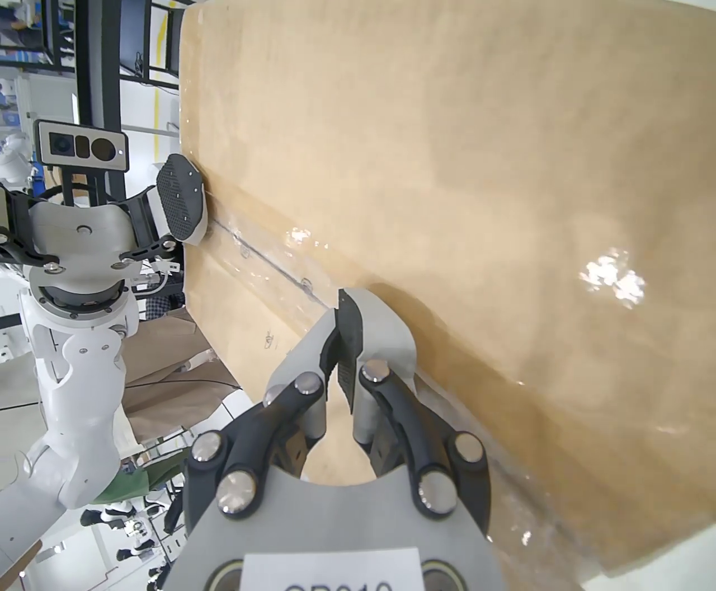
nearer item, pixel (x=400, y=166) vs the seam tape at (x=267, y=262): pixel (x=400, y=166)
nearer item, pixel (x=546, y=354) vs pixel (x=67, y=225): pixel (x=546, y=354)
nearer item, pixel (x=401, y=148) vs pixel (x=101, y=285): pixel (x=401, y=148)
nearer item, pixel (x=243, y=40) vs pixel (x=134, y=409): pixel (x=243, y=40)
est. distance pixel (x=67, y=225) to the seam tape at (x=267, y=262): 144 millimetres
Euclidean pixel (x=134, y=409)–pixel (x=400, y=166): 887 millimetres
